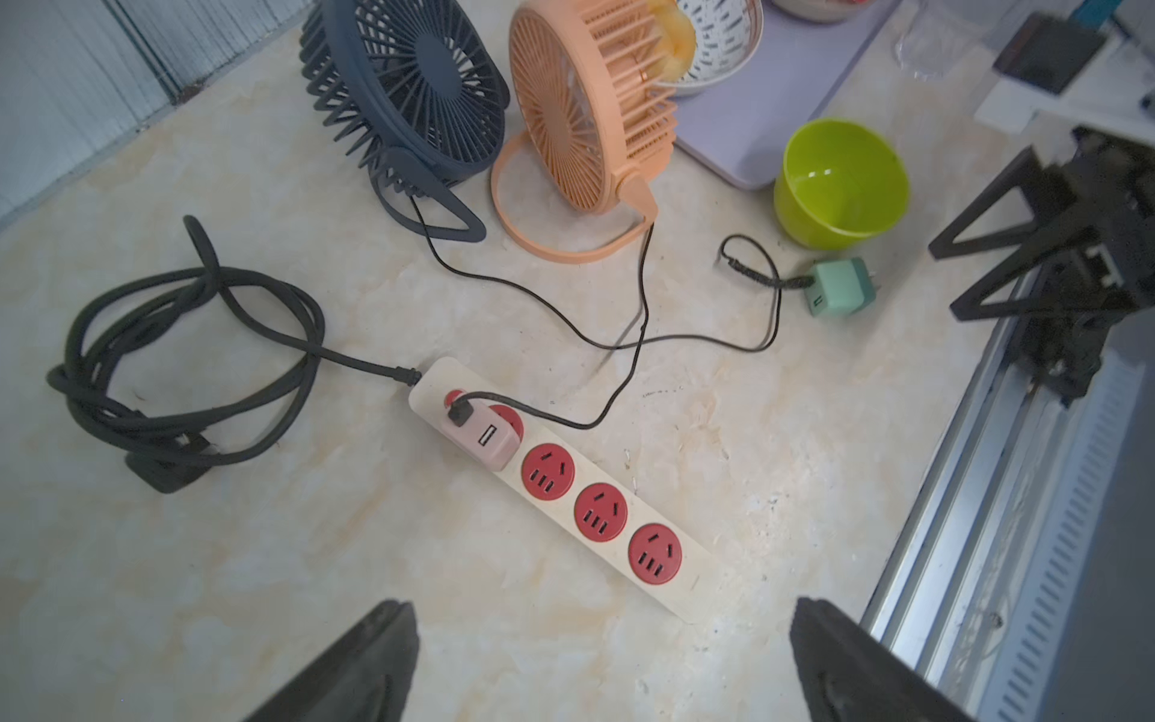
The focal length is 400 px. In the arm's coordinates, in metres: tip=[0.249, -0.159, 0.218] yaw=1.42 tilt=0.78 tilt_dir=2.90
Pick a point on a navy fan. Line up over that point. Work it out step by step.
Navy fan: pixel (406, 94)
Spot straight below the gripper: (565, 545)
Offset right in the picture ≈ -0.108 m
Offset up in the picture ≈ 0.262 m
Picture right, in the arm's axes = (cos(yaw), sin(yaw)) = (cos(1.42), sin(1.42)) = (0.150, 0.989)
Picture up, in the arm's axes = (-sin(yaw), cos(yaw)) = (-0.989, 0.150)
Move = offset right × picture right + offset up × picture up = -0.108 × (0.150, 0.989) + 0.262 × (-0.989, 0.150) = (-0.275, -0.068) m
Target = tip + move = (0.249, -0.159) + (-0.275, -0.068) = (-0.026, -0.227) m
Distance to move = √((-0.275)² + (-0.068)²) = 0.283 m
Lined up before moving (within 0.02 m)? 0.283 ≥ 0.02, so no
